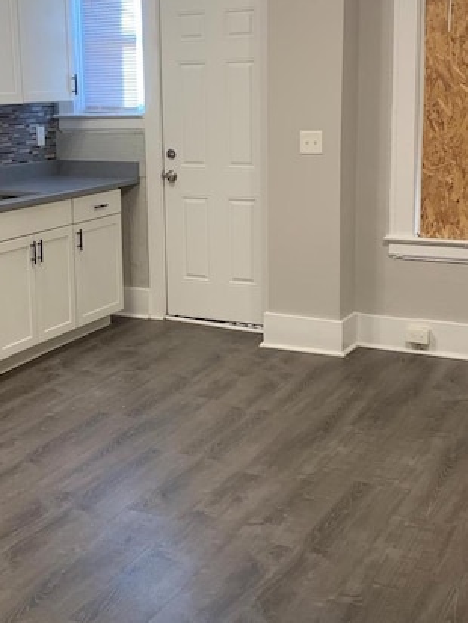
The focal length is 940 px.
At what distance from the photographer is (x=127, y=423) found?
407 centimetres

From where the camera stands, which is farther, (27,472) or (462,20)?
(462,20)

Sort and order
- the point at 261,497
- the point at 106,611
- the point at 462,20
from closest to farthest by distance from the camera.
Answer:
1. the point at 106,611
2. the point at 261,497
3. the point at 462,20

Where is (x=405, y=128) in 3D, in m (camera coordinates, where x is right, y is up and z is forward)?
(0.88, 0.95, 4.89)

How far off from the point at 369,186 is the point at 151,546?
104 inches

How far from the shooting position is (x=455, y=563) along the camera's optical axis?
297 centimetres

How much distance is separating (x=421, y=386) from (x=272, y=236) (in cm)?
114

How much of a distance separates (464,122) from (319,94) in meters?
0.74

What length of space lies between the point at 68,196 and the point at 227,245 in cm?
100

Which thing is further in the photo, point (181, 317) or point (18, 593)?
point (181, 317)

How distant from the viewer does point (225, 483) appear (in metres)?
3.50

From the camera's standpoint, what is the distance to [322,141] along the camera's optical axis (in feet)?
15.8

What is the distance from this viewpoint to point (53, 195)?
15.7 ft

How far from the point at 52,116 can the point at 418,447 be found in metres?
3.19

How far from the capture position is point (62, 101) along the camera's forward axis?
18.3 feet

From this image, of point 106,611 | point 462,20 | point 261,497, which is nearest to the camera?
point 106,611

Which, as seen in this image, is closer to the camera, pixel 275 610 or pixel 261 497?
pixel 275 610

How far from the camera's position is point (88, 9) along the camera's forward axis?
561cm

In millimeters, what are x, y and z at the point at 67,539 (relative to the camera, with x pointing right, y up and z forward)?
(-545, -739, 3075)

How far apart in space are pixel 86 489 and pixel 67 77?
9.51 feet

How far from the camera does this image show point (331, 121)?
477 cm

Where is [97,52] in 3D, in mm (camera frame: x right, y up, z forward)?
(-838, 1595, 5642)

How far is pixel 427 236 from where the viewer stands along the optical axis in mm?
4979
